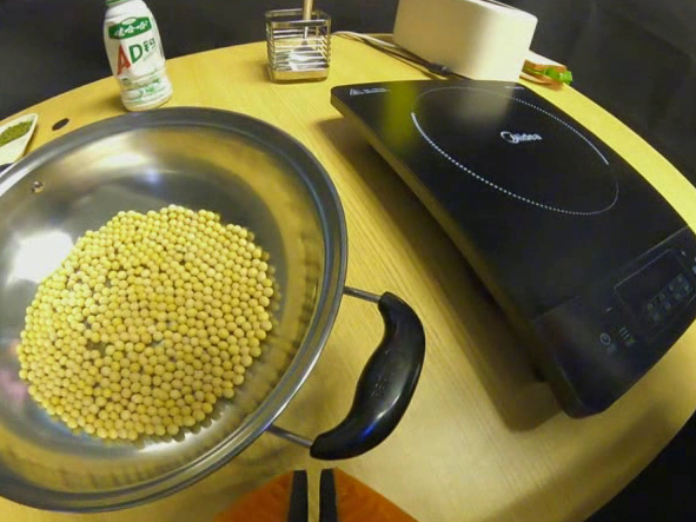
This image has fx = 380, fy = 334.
shallower of the surface at column 350, row 48 and the surface at column 24, row 476: The surface at column 24, row 476
the surface at column 64, row 59 z distance from camera: 41.3 centimetres
the surface at column 161, row 180 observed depth: 25.2 centimetres
the surface at column 576, row 101–the surface at column 350, row 48 distance: 40.5 centimetres
the surface at column 64, row 59–the surface at column 358, row 79 distance: 50.0 centimetres
the surface at column 576, row 101 camera distance: 52.7 centimetres
sensor-to-surface at column 358, row 79 distance: 45.2 centimetres
distance camera to the surface at column 158, row 229: 24.1 centimetres
